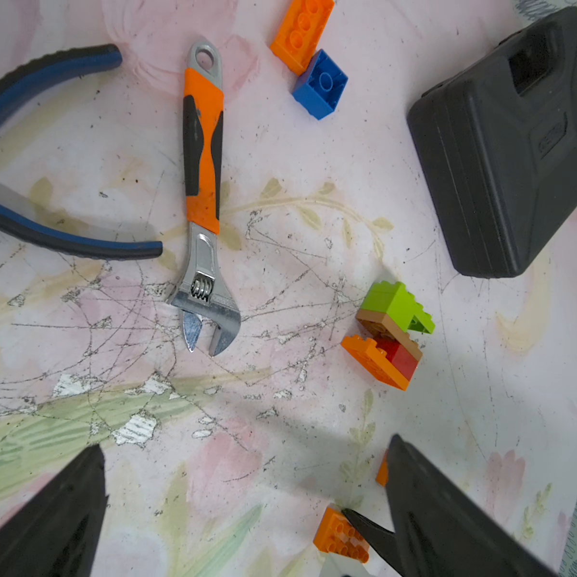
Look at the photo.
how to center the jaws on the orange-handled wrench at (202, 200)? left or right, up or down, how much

Lining up the fingers on the orange-handled wrench at (202, 200) means moving them 0.031 m left and 0.034 m up.

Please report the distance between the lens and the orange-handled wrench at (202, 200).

The range from the camera to the orange-handled wrench at (202, 200) is 0.220 m.

